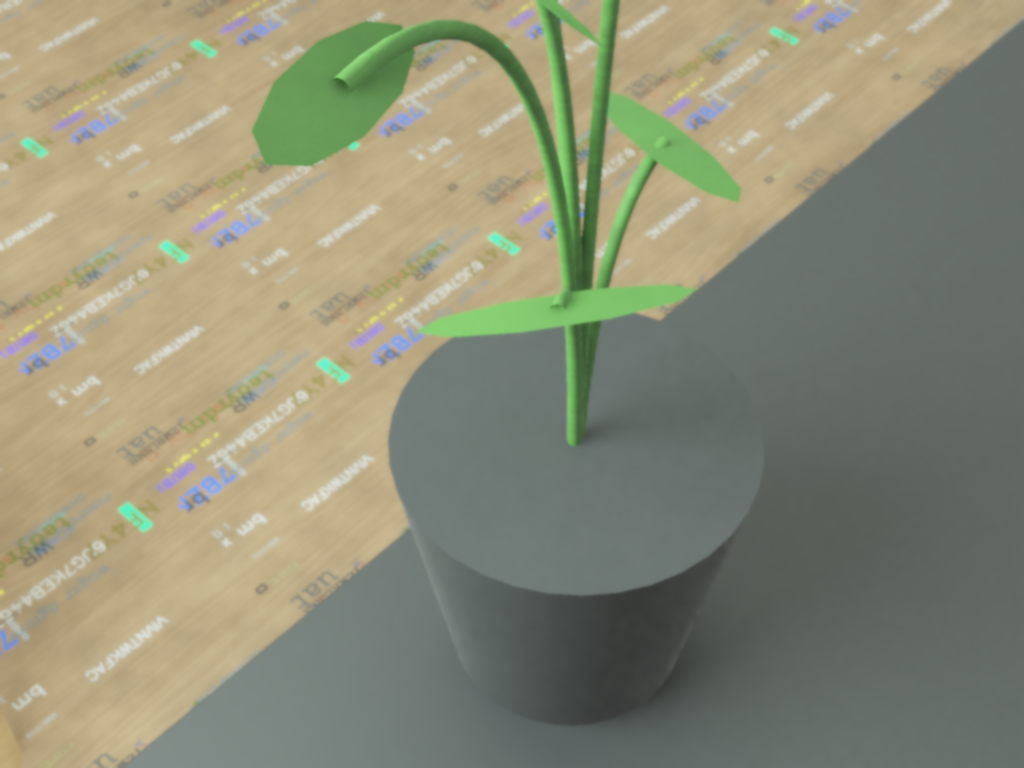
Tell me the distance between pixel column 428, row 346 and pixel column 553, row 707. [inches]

Around 44.9 in, point to point.

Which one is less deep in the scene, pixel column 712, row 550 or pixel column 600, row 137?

The closer one is pixel column 600, row 137.

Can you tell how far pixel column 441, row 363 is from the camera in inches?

20.6 in from the camera.

